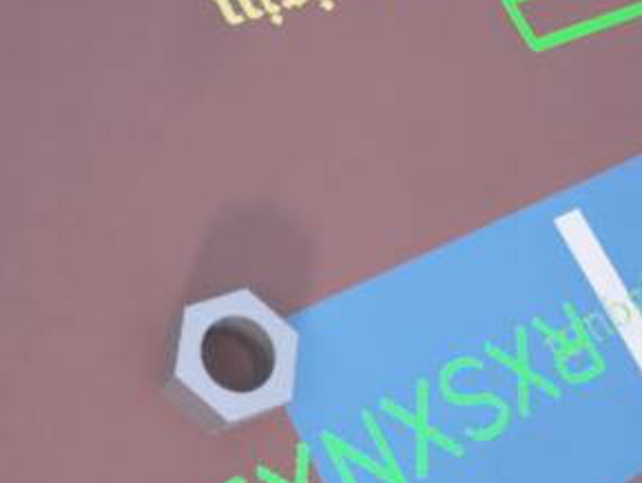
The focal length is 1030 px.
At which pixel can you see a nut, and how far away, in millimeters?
[253,337], 227 millimeters

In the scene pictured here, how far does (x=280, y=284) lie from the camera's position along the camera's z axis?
0.242m

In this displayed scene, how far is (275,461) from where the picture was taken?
22.6 centimetres

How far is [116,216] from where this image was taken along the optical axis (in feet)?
0.761

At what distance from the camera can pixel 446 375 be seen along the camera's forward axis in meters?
0.252

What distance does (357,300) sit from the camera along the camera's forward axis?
9.82 inches

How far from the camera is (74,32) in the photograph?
0.245m

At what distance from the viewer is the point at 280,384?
218 mm

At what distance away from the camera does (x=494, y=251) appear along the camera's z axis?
0.891ft
